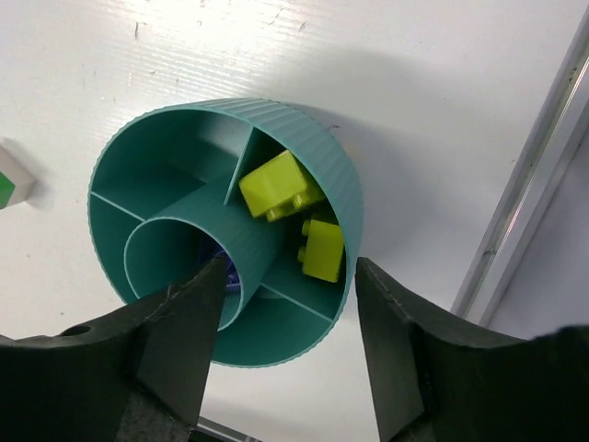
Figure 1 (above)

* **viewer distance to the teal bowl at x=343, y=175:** 7.2 inches
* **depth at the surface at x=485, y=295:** 10.7 inches
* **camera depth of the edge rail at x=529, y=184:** 9.0 inches
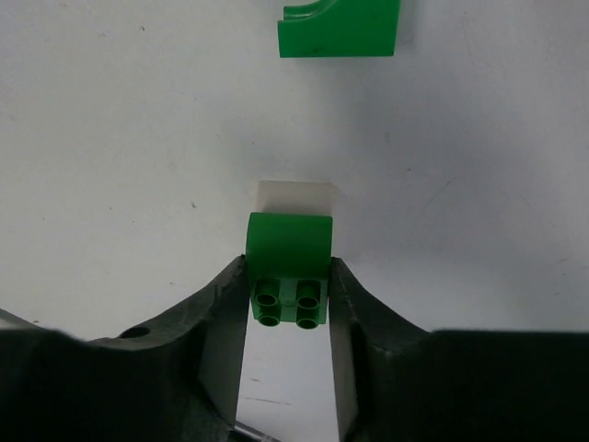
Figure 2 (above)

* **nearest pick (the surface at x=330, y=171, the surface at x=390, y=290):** The surface at x=330, y=171
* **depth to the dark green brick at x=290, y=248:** 5.3 inches
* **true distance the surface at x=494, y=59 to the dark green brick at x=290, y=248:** 3.6 inches
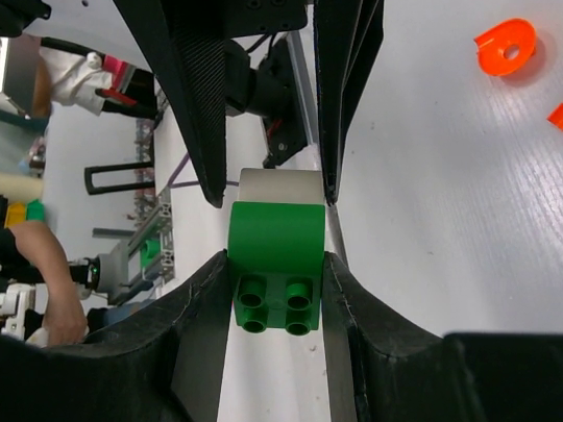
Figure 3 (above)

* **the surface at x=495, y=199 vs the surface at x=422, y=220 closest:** The surface at x=495, y=199
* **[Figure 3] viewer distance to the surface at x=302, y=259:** 5.2 inches
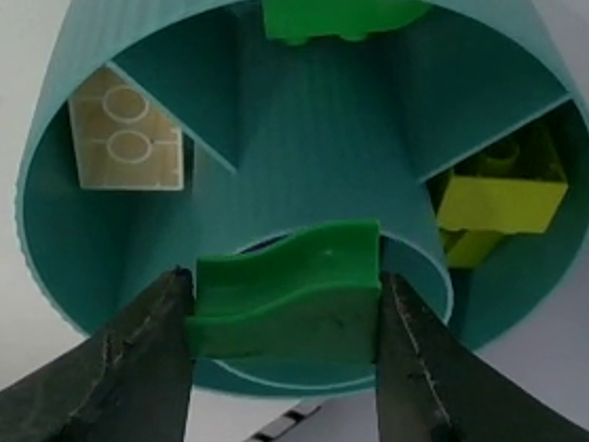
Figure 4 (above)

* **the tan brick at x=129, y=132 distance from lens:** 9.6 inches
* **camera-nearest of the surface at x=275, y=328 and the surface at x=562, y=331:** The surface at x=275, y=328
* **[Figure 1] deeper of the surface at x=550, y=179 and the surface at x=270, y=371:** The surface at x=270, y=371
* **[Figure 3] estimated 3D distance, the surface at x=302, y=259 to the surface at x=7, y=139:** 117.3 inches
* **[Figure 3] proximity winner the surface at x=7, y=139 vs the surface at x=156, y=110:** The surface at x=156, y=110
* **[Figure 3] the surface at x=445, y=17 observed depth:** 15.9 inches
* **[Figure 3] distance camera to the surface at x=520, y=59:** 12.7 inches
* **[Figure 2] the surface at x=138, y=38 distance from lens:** 4.5 inches
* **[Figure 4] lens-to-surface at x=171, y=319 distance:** 4.9 inches
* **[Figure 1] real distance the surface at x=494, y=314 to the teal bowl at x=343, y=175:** 7.5 inches
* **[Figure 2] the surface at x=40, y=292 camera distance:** 9.1 inches
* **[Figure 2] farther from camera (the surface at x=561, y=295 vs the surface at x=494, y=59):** The surface at x=561, y=295
